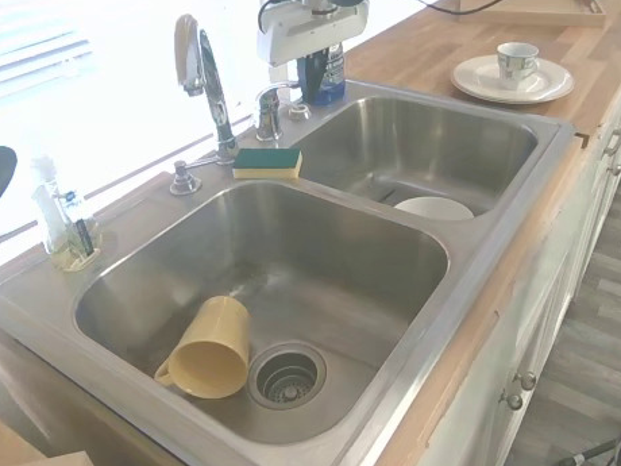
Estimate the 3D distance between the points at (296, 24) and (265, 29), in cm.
4.8
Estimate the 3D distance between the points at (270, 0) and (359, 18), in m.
0.175
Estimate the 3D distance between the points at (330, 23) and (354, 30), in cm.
6.0
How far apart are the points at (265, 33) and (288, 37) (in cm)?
3.5
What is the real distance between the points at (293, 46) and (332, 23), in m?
0.077
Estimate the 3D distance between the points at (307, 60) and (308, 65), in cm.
1.1
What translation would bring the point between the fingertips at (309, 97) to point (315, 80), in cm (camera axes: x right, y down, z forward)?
1.2, -2.3, -2.9
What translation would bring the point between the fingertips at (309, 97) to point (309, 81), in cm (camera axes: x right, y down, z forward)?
0.4, -1.9, -3.9
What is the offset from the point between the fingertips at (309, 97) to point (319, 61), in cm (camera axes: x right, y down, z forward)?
2.0, -4.8, -4.9
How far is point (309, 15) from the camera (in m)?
0.744
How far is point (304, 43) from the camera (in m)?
0.767
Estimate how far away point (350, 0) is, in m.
0.604
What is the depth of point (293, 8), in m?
0.725
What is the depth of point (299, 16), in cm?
73.0
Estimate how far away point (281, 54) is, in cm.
74.5
